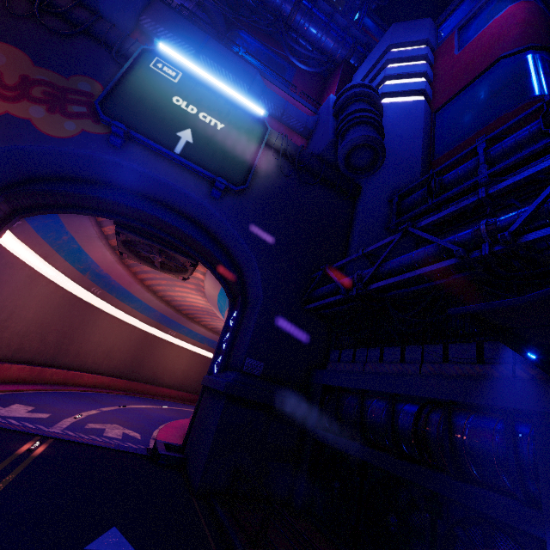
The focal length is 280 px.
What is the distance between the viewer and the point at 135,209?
15312 mm

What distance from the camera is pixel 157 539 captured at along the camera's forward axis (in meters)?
7.08

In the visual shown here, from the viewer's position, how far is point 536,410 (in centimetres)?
604

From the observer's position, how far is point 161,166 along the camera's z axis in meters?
13.7

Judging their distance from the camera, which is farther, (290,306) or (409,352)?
(290,306)

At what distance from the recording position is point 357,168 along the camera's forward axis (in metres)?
16.3

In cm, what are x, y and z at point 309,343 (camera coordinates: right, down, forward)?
(186, 365, 1470)

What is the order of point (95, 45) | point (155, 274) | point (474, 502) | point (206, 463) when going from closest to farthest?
point (474, 502)
point (206, 463)
point (95, 45)
point (155, 274)

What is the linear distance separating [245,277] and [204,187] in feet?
17.7

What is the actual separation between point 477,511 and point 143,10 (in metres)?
28.4

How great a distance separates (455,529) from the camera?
6926 mm

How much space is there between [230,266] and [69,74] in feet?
39.3

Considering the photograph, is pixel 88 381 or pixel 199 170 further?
pixel 88 381

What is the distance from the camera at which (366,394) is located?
12.6 meters

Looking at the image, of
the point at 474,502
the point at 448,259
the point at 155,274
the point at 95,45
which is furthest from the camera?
the point at 155,274

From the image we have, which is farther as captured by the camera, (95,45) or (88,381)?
(88,381)

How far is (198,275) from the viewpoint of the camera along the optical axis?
2394 centimetres

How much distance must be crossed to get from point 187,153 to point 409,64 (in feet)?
74.3

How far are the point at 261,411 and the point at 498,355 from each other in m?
9.08

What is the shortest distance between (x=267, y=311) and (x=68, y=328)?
72.3 ft

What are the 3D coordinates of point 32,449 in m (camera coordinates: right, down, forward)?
(-8.87, 6.36, 10.05)

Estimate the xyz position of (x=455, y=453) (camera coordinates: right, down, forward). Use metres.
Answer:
(4.88, 4.81, 7.41)

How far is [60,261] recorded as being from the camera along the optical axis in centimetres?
2102
